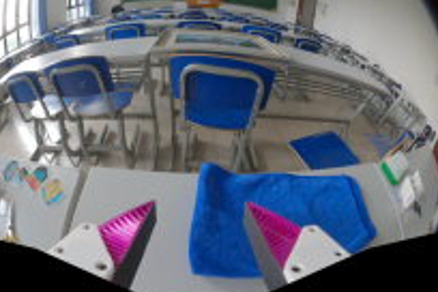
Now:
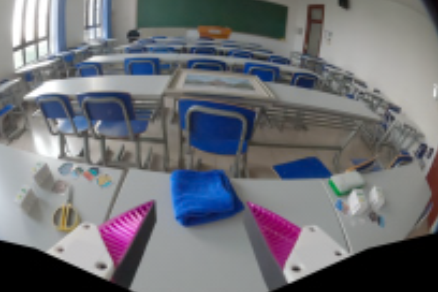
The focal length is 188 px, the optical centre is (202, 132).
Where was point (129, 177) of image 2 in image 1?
[91, 182]
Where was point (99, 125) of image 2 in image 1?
[76, 104]
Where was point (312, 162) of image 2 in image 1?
[330, 136]
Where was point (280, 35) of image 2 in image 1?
[271, 6]
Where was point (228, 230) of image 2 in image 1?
hidden
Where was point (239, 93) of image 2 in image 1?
[246, 51]
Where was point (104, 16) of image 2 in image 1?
out of view
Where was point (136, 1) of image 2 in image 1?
out of view
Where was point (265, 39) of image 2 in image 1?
[256, 10]
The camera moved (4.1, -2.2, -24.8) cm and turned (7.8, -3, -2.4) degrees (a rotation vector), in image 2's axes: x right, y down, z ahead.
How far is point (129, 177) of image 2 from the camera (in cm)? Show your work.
Same point in image 1: (91, 182)
Lens distortion: too large to triangulate
Estimated depth ≈ 48.7 cm
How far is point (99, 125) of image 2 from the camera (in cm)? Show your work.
Same point in image 1: (76, 104)
Lens distortion: too large to triangulate
Estimated depth ≈ 127.9 cm
